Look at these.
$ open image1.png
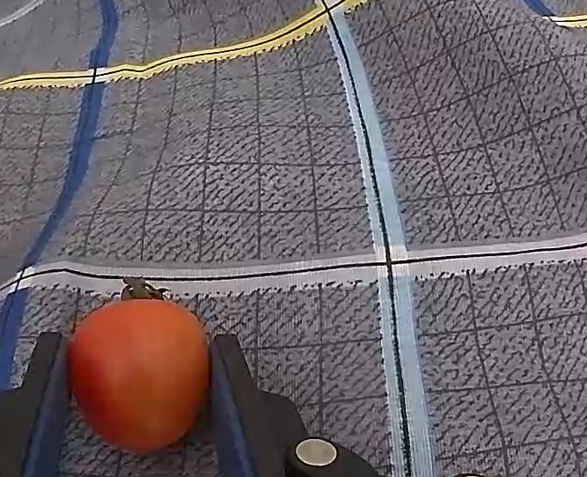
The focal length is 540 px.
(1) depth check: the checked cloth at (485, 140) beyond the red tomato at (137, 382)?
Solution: Yes
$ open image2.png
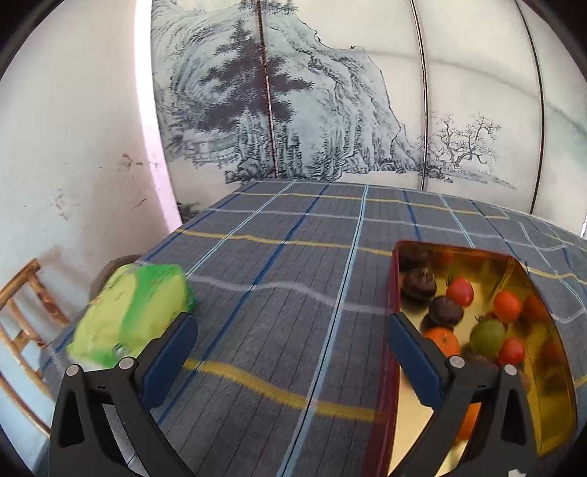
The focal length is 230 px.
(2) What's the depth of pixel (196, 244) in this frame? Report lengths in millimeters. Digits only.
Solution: 359
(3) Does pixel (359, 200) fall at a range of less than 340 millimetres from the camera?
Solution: No
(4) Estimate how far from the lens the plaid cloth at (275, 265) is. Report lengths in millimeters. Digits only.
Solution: 294
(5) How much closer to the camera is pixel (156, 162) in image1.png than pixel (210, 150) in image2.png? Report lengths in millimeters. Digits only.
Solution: 564
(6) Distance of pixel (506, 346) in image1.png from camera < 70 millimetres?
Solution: No
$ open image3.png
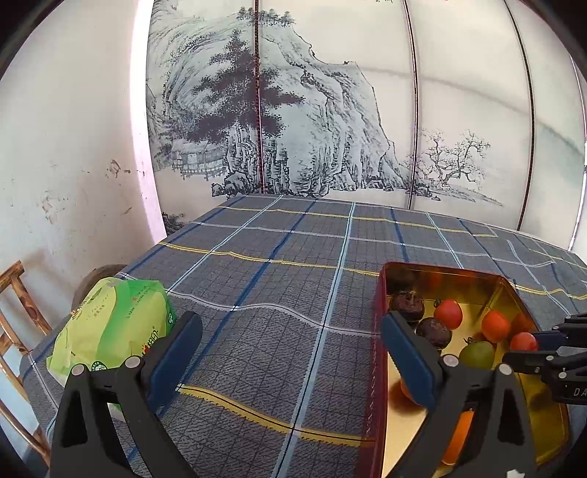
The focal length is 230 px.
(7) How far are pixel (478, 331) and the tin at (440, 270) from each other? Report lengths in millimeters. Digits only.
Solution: 91
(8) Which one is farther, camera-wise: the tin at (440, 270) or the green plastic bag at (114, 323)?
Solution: tin
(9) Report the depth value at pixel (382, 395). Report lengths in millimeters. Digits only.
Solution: 105
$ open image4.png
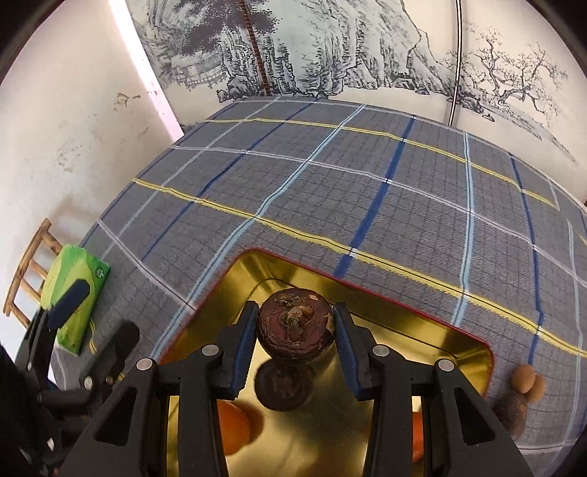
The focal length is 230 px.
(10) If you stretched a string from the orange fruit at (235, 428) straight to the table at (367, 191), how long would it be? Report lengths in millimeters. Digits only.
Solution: 241
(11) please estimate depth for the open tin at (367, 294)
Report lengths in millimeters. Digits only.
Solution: 119
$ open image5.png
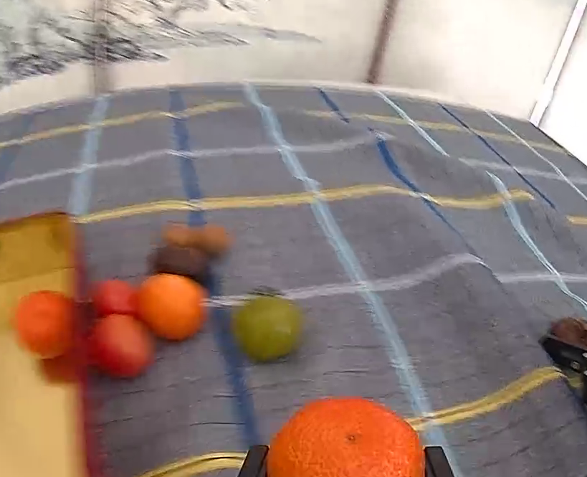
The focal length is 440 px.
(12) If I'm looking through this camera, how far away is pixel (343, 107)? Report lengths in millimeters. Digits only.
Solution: 599
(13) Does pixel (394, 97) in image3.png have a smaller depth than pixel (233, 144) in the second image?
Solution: Yes
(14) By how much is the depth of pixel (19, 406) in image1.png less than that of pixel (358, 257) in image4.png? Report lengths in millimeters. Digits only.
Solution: 104
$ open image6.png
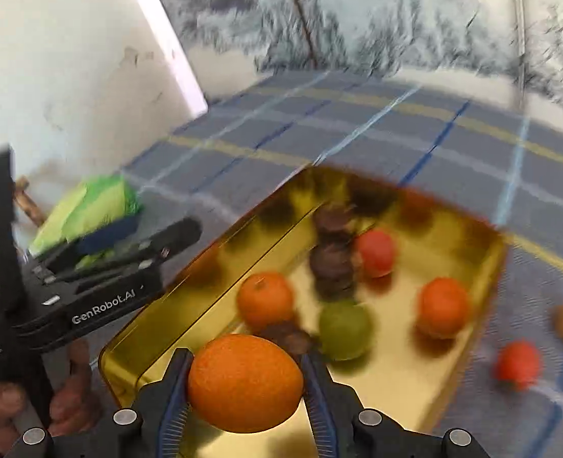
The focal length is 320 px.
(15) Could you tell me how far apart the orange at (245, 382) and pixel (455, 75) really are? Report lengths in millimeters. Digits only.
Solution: 705
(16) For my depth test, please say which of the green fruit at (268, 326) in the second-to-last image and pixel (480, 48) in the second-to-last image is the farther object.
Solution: pixel (480, 48) in the second-to-last image
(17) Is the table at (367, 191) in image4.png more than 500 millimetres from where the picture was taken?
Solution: No
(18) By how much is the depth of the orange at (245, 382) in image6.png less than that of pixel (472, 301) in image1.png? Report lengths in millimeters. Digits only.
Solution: 39
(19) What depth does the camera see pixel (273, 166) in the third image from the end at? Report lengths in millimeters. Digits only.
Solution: 281
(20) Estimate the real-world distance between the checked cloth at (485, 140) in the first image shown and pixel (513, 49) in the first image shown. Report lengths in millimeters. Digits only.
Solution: 34
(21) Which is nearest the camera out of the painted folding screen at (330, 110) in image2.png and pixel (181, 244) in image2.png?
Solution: pixel (181, 244) in image2.png
